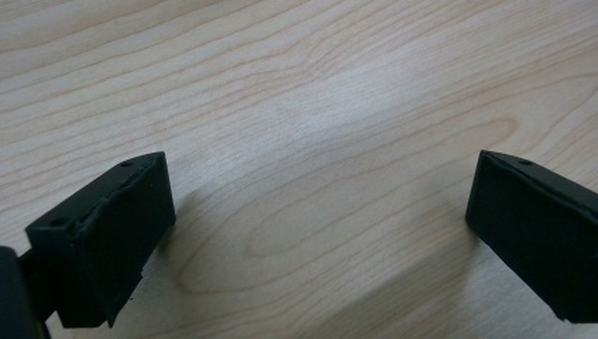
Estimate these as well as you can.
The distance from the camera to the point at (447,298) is 8.7cm.
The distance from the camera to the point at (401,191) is 9.9cm.
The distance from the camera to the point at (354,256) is 9.1cm.
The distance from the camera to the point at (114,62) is 11.6cm.
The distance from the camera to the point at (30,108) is 10.7cm.
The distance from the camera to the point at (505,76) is 11.8cm.
